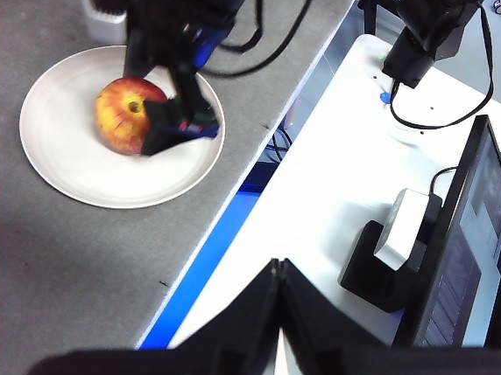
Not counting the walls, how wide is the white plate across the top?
approximately 0.186m
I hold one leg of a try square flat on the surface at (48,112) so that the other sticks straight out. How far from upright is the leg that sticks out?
approximately 19 deg
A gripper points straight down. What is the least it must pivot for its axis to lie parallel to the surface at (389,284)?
approximately 79 deg
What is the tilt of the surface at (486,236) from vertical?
approximately 51 deg
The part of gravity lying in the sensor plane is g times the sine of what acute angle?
approximately 27 deg
